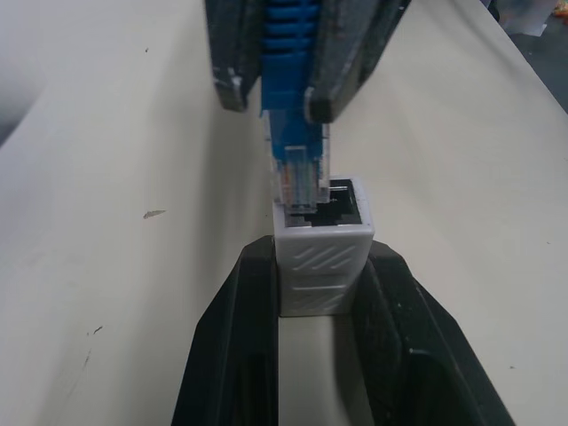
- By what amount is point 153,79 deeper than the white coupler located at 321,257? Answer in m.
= 0.096
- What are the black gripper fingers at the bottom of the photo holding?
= A small white block with a socket
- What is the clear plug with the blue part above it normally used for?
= Connecting a network cable
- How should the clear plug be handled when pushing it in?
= Keep it straight and lined up with the opening, and push gently without forcing it.
